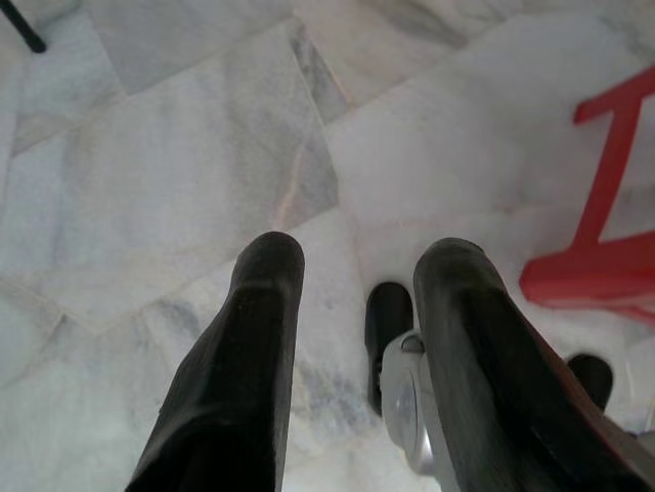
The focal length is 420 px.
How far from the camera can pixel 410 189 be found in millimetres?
657

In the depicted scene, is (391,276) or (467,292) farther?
(391,276)

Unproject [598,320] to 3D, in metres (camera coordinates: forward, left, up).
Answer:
(0.629, -0.404, -0.111)

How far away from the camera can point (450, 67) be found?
0.674m

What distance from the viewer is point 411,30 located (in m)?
0.682

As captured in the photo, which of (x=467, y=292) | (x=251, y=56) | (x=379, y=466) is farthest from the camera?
(x=251, y=56)

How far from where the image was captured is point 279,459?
2.83 inches

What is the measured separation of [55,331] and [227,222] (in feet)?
1.070

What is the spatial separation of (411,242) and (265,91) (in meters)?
0.341

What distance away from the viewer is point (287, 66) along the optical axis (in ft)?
2.244

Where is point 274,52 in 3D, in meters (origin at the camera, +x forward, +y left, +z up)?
(0.687, 0.094, 0.321)

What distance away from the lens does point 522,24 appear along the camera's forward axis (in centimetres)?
67.9

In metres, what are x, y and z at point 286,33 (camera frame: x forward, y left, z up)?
(0.689, 0.076, 0.355)

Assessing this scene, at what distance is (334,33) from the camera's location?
68.6 centimetres

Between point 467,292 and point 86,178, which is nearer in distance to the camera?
point 467,292

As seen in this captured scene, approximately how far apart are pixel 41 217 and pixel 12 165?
10.5 cm

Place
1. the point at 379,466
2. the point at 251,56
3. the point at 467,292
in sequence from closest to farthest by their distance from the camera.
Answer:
the point at 467,292, the point at 379,466, the point at 251,56

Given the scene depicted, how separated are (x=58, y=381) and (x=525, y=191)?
2.606 ft

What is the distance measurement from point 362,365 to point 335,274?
0.474 feet

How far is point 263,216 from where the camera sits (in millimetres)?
664

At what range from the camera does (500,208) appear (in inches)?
25.54

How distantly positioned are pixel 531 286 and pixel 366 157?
0.315 m
